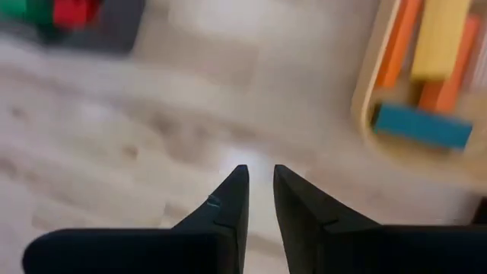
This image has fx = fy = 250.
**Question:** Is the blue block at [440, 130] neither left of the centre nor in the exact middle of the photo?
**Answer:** yes

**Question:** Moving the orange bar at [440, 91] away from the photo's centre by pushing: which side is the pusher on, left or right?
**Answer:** left

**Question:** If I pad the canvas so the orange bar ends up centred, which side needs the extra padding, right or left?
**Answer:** right

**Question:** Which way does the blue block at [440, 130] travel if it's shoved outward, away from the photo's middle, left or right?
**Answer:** right

